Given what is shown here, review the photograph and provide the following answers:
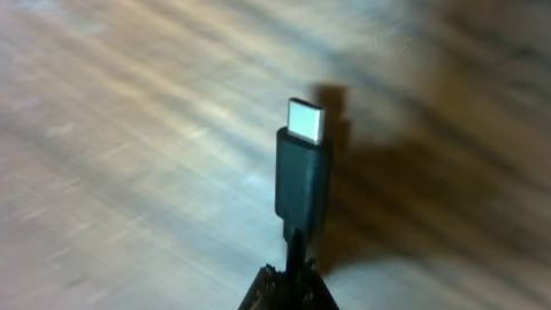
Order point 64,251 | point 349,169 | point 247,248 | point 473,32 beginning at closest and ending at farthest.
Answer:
point 473,32 → point 349,169 → point 247,248 → point 64,251

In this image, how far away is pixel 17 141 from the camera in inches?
4.77

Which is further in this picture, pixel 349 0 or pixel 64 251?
pixel 64 251

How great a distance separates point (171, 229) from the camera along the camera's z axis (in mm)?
115

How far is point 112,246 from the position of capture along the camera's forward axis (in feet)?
0.420

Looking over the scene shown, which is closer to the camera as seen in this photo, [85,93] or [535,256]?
[535,256]

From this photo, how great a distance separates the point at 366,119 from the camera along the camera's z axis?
0.080 m

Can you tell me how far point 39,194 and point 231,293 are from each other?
0.073 meters

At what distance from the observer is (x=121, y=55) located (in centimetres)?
9.5

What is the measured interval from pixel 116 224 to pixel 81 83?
0.046 m

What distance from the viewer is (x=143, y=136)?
0.103 metres

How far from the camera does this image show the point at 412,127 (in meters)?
0.078

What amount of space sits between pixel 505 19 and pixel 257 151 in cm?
5.9

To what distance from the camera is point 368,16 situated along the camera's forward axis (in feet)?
0.235

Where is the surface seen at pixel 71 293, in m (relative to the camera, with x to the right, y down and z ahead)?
(-0.079, 0.053, 0.149)

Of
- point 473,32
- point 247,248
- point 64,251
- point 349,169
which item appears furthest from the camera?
point 64,251

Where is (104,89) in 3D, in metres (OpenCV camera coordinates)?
(-0.045, -0.017, 0.101)

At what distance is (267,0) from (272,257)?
0.222 feet

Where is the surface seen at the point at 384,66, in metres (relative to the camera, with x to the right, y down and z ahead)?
(0.022, -0.018, 0.074)

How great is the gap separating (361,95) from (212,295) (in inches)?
3.24

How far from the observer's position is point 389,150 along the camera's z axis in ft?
0.268

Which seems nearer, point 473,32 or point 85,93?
point 473,32
